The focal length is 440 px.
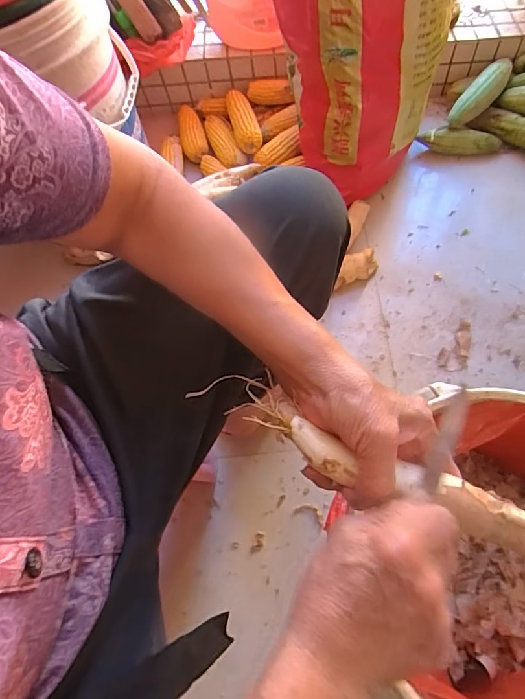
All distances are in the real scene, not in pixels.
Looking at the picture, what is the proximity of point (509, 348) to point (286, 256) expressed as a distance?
548 mm

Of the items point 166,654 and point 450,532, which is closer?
point 450,532

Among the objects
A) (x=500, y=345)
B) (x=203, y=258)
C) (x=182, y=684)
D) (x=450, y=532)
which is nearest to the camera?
(x=450, y=532)

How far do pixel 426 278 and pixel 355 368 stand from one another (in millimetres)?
573

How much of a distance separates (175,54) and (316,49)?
1.150 ft

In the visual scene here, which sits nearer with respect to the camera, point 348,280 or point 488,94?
point 348,280

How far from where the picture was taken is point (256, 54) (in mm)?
893

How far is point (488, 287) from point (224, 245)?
25.86 inches

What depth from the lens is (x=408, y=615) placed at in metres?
0.24

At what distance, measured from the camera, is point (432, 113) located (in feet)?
3.31

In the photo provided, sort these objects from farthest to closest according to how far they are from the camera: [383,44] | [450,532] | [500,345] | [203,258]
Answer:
1. [500,345]
2. [383,44]
3. [203,258]
4. [450,532]

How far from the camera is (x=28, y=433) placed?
0.749 ft

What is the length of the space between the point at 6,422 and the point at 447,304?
0.73m

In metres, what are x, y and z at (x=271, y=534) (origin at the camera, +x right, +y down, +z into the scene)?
(0.019, 0.252, 0.653)

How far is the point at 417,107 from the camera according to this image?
716 mm

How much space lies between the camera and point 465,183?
881 millimetres

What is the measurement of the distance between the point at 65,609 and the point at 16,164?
25.8 centimetres

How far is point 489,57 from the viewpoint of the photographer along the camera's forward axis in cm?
92.1

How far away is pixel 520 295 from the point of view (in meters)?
0.76

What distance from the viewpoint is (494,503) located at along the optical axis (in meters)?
0.30

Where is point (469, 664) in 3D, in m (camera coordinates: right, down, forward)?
(0.196, 0.288, 0.427)

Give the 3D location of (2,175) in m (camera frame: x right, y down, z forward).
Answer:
(-0.116, -0.080, 0.204)

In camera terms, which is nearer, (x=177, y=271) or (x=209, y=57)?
(x=177, y=271)
